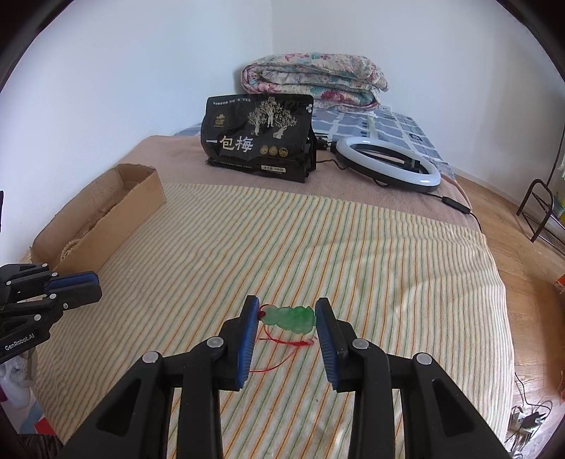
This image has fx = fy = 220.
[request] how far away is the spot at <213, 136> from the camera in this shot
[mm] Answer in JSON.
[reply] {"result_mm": 385}
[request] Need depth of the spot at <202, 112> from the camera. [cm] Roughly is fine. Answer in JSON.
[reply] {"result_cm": 82}
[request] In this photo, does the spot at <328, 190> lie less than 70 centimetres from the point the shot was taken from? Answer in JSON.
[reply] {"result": true}
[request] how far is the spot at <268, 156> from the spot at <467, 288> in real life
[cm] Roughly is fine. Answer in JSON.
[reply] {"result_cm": 37}
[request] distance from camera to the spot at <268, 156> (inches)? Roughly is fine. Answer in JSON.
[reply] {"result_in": 14}
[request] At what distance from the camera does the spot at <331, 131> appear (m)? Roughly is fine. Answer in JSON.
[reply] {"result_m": 0.65}
